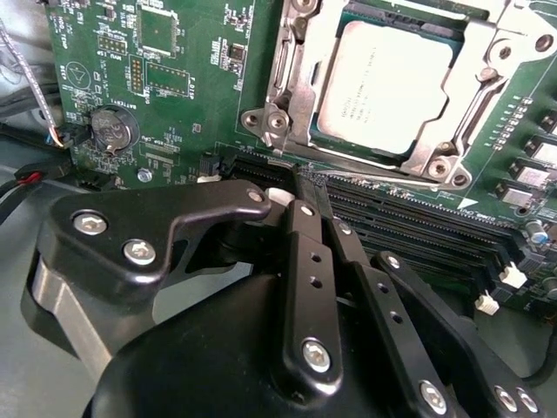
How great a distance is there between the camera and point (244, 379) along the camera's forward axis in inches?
2.39

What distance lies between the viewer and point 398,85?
0.411ft

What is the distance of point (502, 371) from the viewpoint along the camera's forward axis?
3.38 inches

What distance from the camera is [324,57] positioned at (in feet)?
0.413

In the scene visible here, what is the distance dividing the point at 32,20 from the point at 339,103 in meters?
0.154

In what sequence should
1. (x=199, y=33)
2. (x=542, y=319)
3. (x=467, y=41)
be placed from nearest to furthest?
(x=467, y=41)
(x=199, y=33)
(x=542, y=319)

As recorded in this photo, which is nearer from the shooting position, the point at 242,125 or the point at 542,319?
the point at 242,125

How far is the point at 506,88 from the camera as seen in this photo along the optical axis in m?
0.125

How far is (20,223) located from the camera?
0.167 m

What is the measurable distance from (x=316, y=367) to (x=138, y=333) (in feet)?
0.112

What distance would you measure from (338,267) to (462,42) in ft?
0.285

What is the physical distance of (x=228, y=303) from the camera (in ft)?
0.248

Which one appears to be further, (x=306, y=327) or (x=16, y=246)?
(x=16, y=246)

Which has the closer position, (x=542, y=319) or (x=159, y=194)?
(x=159, y=194)

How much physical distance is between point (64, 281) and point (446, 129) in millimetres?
133

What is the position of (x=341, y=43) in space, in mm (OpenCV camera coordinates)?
(23, -58, 121)

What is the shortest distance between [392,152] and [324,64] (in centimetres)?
4.5

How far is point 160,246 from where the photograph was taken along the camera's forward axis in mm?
75

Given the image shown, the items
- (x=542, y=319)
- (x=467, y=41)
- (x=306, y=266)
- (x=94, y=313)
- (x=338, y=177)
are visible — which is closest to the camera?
(x=94, y=313)

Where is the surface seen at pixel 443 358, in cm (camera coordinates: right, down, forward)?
(4.6, 4.2, 9.4)

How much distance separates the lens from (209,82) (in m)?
0.148

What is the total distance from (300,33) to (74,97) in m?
0.116

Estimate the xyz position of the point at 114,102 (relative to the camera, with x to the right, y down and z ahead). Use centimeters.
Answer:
(-7.8, -5.0, 16.4)
